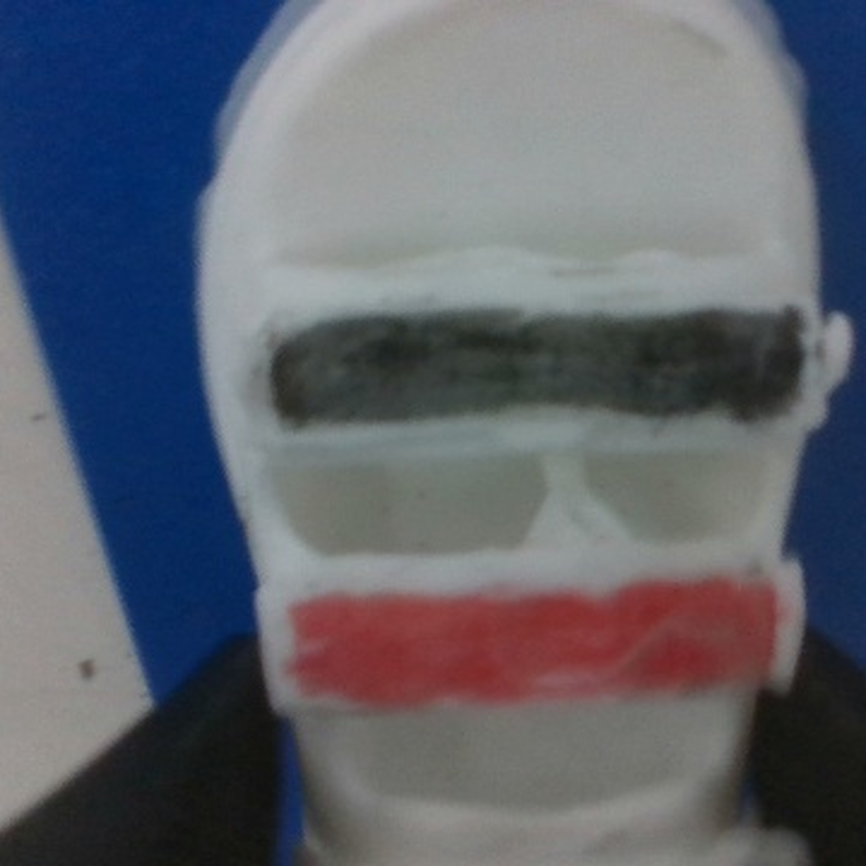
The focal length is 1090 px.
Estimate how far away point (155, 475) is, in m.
0.13
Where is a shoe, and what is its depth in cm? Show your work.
Location: (530, 458)
Edges: (220, 433), (811, 433)
Span in pixels = 811 - 220 = 591 px
Actual span ≈ 5.3 cm
Distance from the camera = focal length · actual span / span in pixels = 1090 · 5.3 / 591 = 9.8 cm
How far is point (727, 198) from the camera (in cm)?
9.9
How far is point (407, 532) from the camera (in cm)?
9.7
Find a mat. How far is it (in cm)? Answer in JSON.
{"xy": [73, 287], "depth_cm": 11.8}
